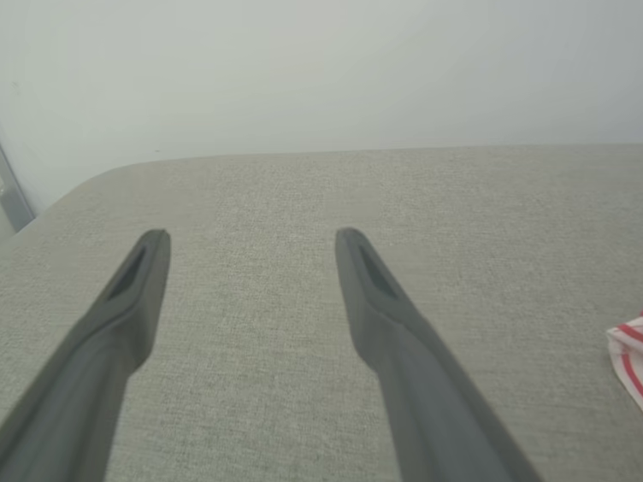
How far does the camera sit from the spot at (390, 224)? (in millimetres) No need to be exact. Approximately 340 millimeters
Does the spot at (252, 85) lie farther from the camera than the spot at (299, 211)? Yes
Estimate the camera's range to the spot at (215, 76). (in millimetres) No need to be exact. Approximately 638 millimeters
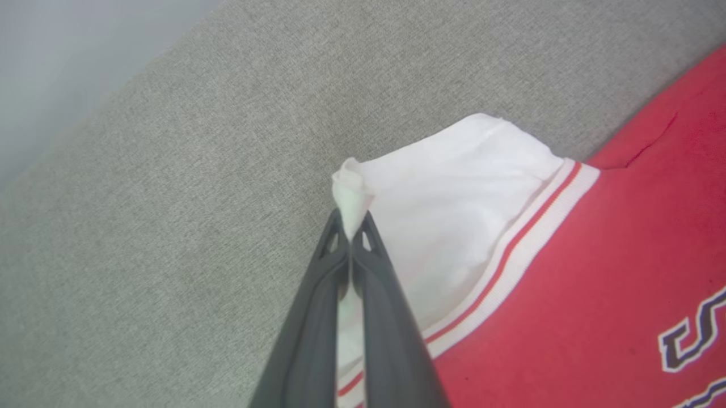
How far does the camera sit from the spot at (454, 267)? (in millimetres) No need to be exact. Approximately 140 millimeters
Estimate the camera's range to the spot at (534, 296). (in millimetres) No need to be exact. Approximately 139 millimeters
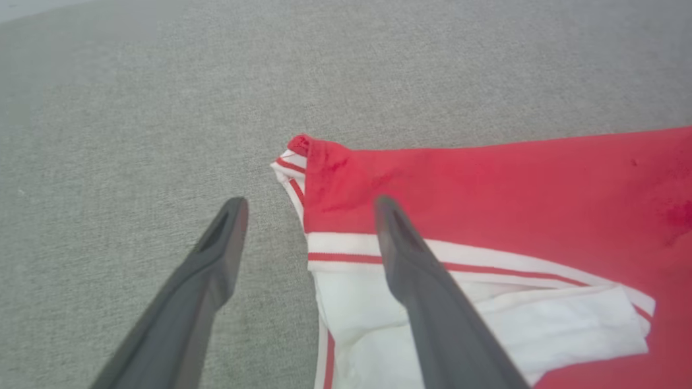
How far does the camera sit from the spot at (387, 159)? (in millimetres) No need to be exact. Approximately 201 millimeters
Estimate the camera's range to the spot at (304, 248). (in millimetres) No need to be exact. Approximately 184 millimeters
